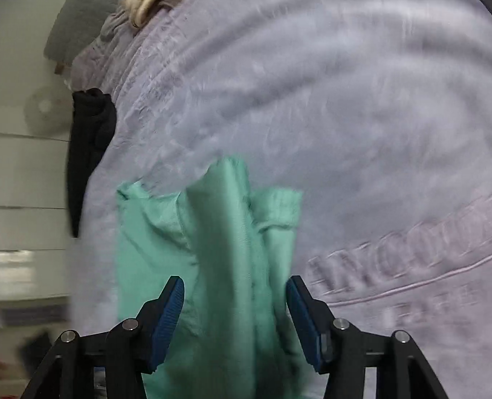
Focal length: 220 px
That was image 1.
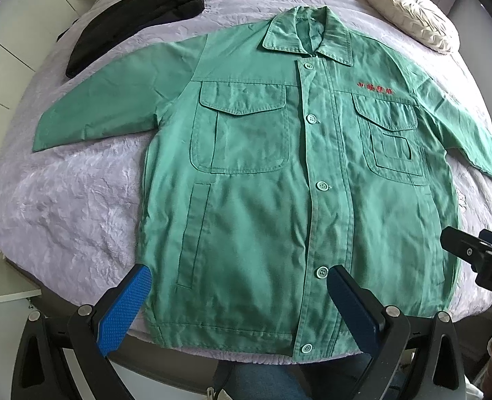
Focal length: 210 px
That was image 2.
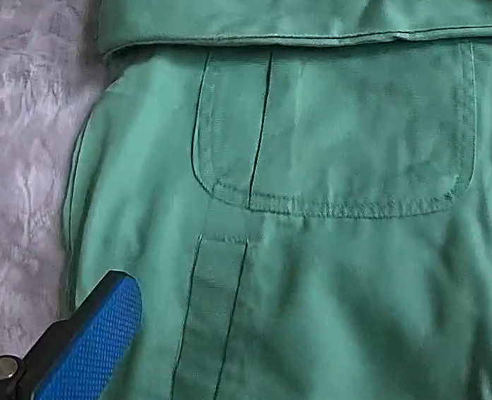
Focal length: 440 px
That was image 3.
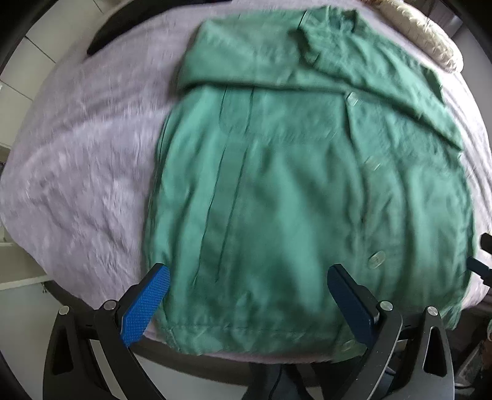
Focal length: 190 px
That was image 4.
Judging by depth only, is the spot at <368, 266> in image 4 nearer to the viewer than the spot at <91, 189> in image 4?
yes
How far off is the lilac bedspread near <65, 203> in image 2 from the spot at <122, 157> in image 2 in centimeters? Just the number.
13.7
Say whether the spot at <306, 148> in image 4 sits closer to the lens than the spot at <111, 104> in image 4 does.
yes
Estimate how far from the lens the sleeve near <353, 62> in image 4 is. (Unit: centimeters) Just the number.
19.6
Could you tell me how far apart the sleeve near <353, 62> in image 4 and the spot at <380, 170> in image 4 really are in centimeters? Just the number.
19.0
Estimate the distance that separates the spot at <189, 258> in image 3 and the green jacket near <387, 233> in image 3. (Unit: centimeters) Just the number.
9.4
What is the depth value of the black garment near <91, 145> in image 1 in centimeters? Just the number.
44.6
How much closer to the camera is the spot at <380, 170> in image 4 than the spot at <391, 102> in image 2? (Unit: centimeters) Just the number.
9.4
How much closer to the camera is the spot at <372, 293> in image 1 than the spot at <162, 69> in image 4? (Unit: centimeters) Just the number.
9.9
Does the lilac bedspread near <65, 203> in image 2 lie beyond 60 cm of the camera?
no
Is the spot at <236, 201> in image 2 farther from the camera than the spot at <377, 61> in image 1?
yes
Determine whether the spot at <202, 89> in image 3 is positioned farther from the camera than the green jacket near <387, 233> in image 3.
yes
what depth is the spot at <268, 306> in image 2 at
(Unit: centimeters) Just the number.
21.1
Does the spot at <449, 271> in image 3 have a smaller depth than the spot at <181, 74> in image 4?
yes
